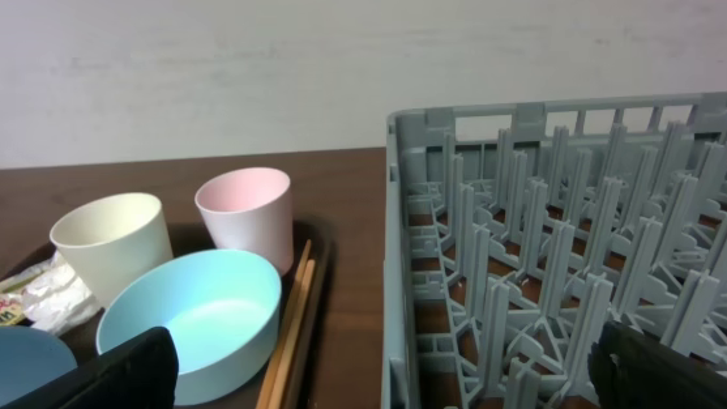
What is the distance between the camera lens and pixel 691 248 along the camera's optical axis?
340mm

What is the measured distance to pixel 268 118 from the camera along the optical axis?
2.023 ft

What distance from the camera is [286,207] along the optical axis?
0.350m

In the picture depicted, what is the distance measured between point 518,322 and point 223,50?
19.62 inches

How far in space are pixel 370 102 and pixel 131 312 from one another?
40.4 centimetres

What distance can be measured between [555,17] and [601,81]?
0.111 metres

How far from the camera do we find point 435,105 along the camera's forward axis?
59.1 cm

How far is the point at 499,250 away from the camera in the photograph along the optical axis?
0.370 metres

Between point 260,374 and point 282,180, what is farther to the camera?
point 282,180

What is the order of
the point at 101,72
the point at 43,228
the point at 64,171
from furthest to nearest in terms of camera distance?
1. the point at 64,171
2. the point at 101,72
3. the point at 43,228

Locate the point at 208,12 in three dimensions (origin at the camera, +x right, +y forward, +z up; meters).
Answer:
(-0.200, 0.551, 0.247)

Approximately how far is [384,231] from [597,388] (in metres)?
0.345

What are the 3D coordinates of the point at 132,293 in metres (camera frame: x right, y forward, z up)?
(-0.165, 0.306, -0.064)

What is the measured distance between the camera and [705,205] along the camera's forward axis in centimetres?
37.8

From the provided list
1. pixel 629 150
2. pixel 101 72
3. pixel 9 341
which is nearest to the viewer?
pixel 9 341

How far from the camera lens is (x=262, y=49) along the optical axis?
1.869 feet

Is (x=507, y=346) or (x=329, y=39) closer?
(x=507, y=346)

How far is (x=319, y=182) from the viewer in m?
0.542

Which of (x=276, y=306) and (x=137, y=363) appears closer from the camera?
(x=137, y=363)

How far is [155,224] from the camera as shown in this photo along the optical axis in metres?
0.327

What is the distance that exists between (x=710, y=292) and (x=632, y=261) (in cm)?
6.5

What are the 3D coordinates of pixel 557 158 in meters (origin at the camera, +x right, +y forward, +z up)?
(0.196, 0.420, 0.046)

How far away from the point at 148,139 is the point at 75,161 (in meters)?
0.133
